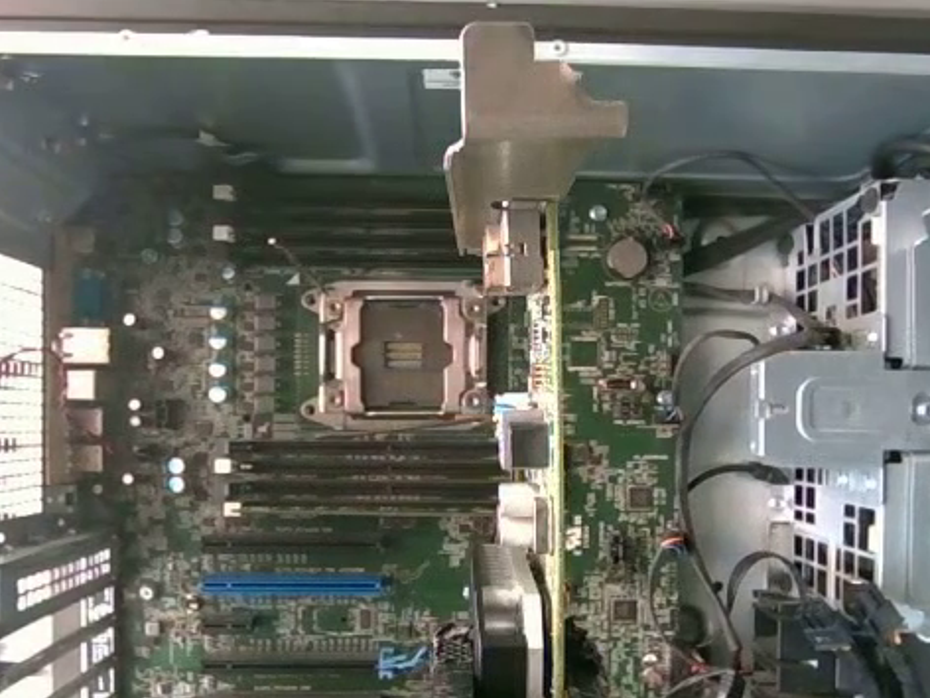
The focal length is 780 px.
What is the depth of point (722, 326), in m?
0.415
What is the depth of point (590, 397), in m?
0.399
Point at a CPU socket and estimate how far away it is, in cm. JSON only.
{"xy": [398, 342], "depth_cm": 39.3}
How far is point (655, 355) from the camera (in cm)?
40.0
